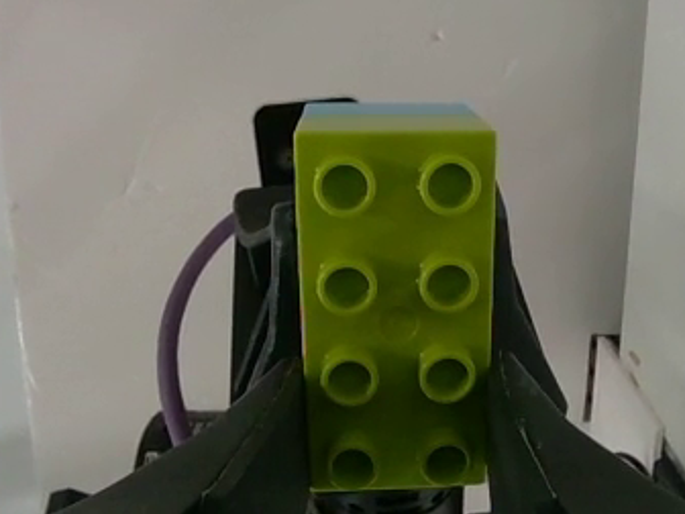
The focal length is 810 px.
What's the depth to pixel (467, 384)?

The depth is 13.1 cm.

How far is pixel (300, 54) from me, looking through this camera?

That's 70.5 cm.

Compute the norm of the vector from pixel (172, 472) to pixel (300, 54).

roughly 64.3 cm

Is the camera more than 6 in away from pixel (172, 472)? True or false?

false

